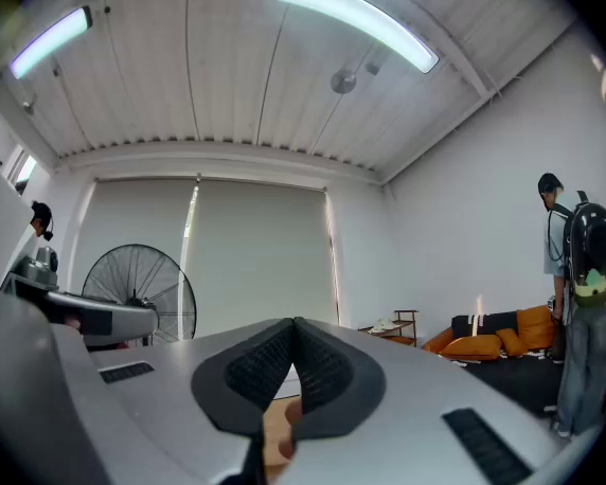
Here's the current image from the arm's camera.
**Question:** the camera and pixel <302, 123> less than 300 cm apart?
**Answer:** Yes

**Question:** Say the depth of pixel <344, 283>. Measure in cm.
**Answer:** 219.3 cm

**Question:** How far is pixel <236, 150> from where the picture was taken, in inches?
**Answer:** 82.4 in

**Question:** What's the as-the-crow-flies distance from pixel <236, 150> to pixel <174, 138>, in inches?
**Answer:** 41.0 in

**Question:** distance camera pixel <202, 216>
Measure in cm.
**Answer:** 200.5 cm

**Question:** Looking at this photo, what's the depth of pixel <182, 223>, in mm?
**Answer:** 1875 mm

